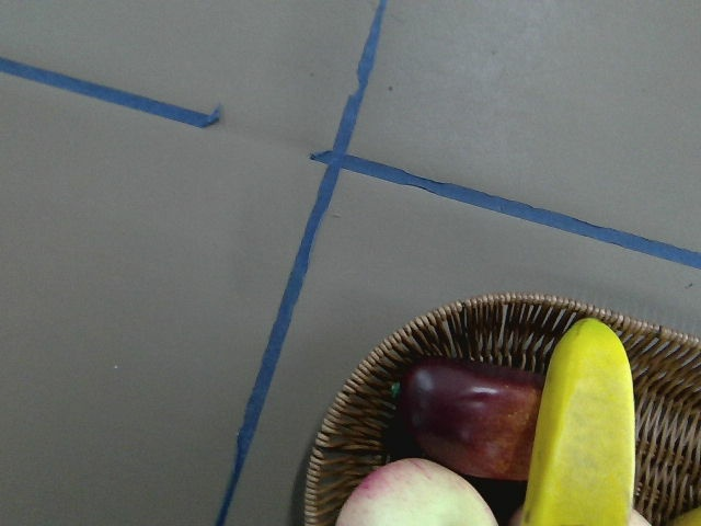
Q: So how far away from us is the spot at pixel <176, 379> in this picture?
A: 32.6 centimeters
B: 21.9 centimeters
A: A
Q: How far does the camera sit from the spot at pixel <174, 133>?
A: 82.8 centimeters
B: 53.4 centimeters
C: 34.4 centimeters
A: C
Q: Please estimate how far the spot at pixel <176, 379> lies from the spot at pixel <240, 457>.
A: 6.4 centimeters
B: 3.4 centimeters
A: A
Q: depth from camera for the spot at pixel <199, 406>
A: 3.9 centimeters
B: 16.0 centimeters
C: 7.9 centimeters
D: 32.4 centimeters
A: D
